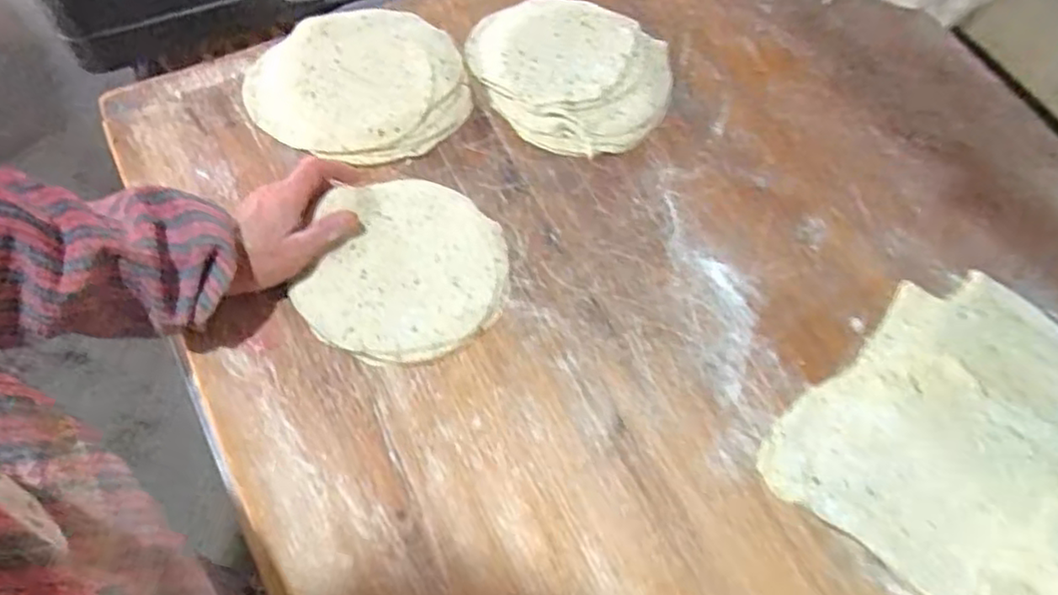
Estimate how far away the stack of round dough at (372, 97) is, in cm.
62.3
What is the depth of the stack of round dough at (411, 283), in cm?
54.5
